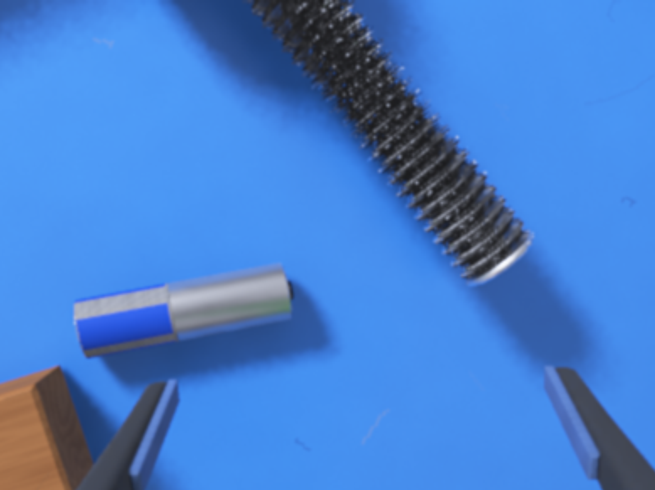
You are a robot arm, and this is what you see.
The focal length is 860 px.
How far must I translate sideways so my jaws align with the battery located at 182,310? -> left: 4.1 centimeters
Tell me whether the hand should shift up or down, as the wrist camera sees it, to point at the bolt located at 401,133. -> up
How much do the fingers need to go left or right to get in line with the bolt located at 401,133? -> right: 1.0 centimeters
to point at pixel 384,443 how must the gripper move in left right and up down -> right: 0.7 centimeters; down: 4.8 centimeters
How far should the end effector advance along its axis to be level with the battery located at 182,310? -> 5.0 centimeters
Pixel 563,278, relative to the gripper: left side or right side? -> right
